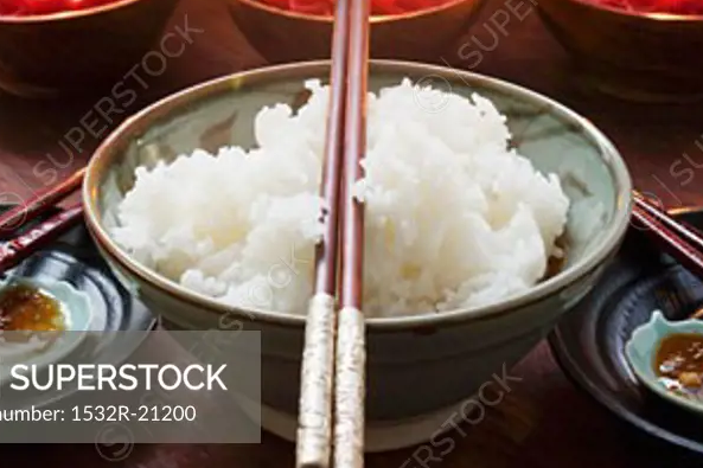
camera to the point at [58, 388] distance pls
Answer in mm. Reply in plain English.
I'd say 559 mm.
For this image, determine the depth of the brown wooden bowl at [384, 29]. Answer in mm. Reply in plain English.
I'd estimate 730 mm.
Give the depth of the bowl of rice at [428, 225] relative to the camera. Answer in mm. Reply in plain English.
545 mm, roughly.
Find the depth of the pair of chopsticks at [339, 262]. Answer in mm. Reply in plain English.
About 512 mm.
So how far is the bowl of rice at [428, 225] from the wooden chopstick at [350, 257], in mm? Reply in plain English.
About 42 mm apart.
